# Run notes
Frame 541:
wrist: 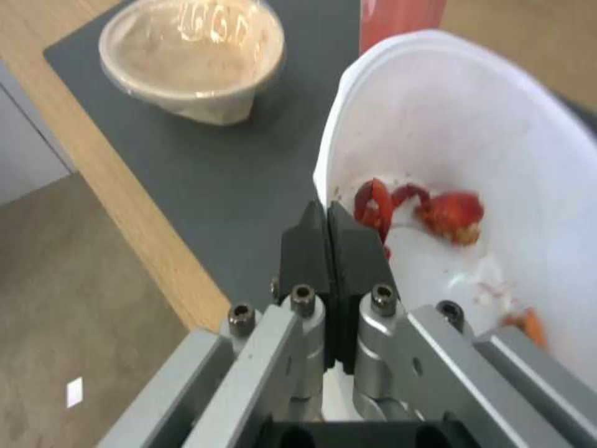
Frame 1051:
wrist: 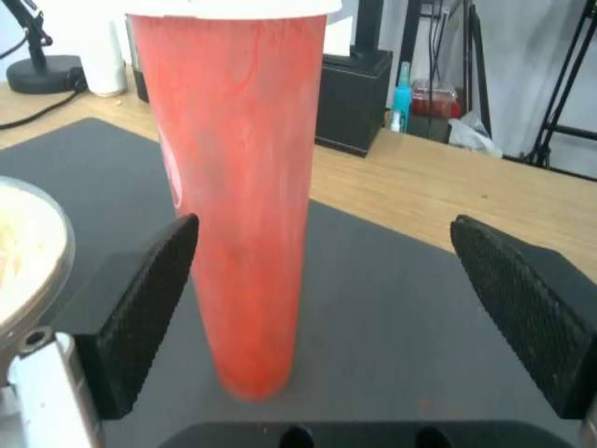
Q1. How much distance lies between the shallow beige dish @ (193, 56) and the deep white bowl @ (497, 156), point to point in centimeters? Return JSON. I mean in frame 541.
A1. {"answer_cm": 34.5}

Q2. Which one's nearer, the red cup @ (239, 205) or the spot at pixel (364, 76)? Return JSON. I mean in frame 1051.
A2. {"answer": "red cup @ (239, 205)"}

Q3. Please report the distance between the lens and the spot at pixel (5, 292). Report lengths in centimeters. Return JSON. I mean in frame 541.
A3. {"answer_cm": 116.8}

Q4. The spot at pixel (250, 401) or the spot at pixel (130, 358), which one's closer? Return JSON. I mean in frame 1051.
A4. {"answer": "spot at pixel (130, 358)"}

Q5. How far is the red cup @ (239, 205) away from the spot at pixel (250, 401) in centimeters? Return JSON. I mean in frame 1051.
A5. {"answer_cm": 11.9}

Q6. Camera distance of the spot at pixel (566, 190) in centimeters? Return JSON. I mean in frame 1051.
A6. {"answer_cm": 41.2}

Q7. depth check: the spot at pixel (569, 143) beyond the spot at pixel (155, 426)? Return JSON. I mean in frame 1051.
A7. {"answer": true}

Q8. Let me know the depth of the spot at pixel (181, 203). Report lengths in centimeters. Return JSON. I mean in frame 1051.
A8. {"answer_cm": 13.2}

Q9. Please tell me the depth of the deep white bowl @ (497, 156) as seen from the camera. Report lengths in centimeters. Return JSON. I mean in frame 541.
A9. {"answer_cm": 20.9}

